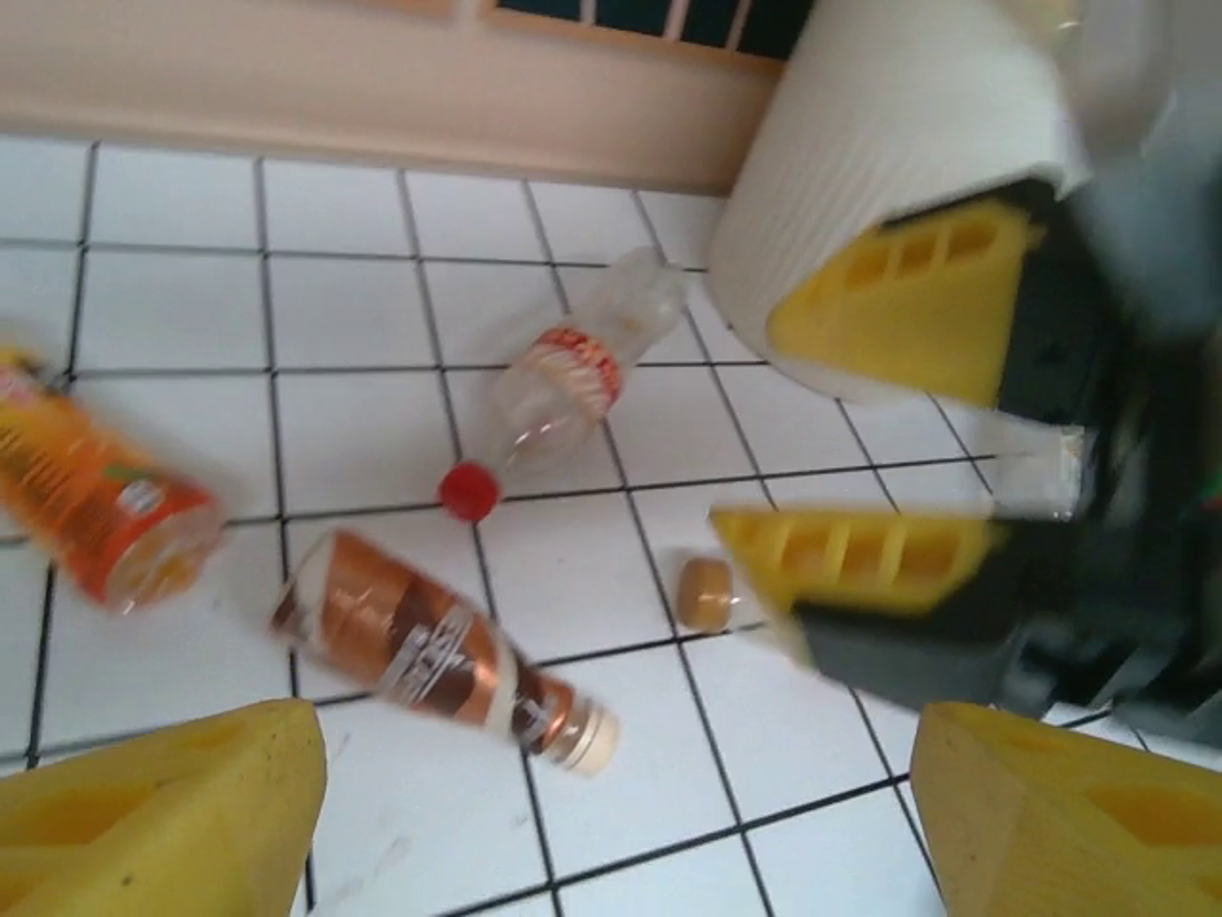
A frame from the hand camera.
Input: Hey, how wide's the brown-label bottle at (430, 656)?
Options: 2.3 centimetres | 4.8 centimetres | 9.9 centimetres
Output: 4.8 centimetres
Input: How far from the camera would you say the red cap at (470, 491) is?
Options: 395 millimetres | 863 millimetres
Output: 395 millimetres
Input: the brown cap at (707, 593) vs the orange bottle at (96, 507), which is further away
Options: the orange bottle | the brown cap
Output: the brown cap
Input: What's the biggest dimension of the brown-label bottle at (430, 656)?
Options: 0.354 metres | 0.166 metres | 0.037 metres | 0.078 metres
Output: 0.166 metres
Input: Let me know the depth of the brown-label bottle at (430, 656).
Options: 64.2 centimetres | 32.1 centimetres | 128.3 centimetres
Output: 32.1 centimetres
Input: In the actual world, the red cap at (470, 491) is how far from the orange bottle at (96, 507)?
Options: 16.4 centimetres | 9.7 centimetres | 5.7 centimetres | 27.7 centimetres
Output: 16.4 centimetres
